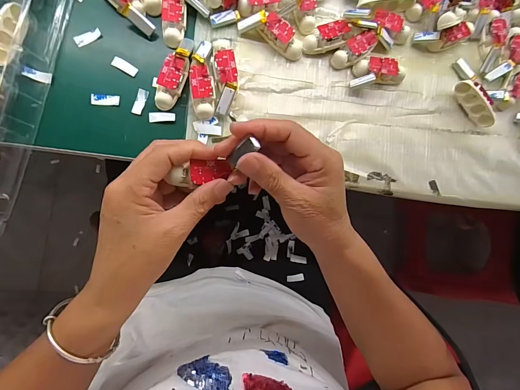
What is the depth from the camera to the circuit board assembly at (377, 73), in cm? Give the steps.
Edge pixels: (351, 73), (405, 70)
Real size parallel to the image plane ≈ 6.2 cm
Apparent size = sqrt((405 - 351)^2 + (73 - 70)^2) = 54 px
Focal length ≈ 300 px
Depth = focal length * real size / apparent size = 300 * 6.2 / 54 = 34.4 cm
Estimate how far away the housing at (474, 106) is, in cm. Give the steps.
Edge pixels: (459, 81), (492, 125)
Real size parallel to the image plane ≈ 6.8 cm
Apparent size = sqrt((492 - 459)^2 + (125 - 81)^2) = 55 px
Depth = focal length * real size / apparent size = 300 * 6.8 / 55 = 37.1 cm
